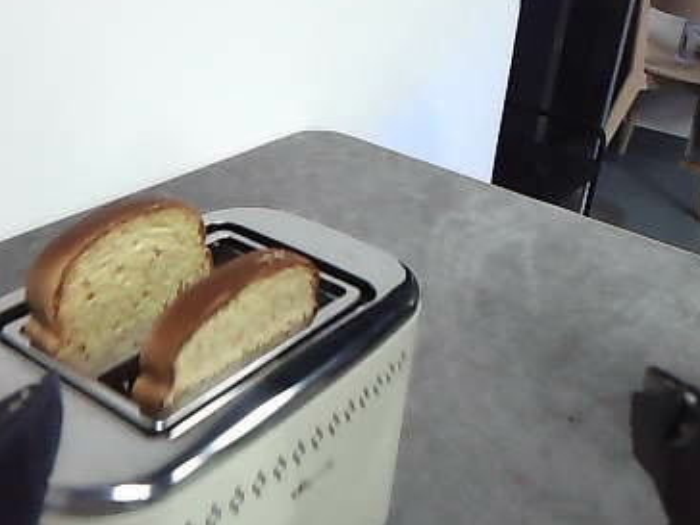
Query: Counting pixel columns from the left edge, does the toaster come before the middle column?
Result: yes
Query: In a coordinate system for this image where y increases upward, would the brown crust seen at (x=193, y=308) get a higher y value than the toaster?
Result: yes
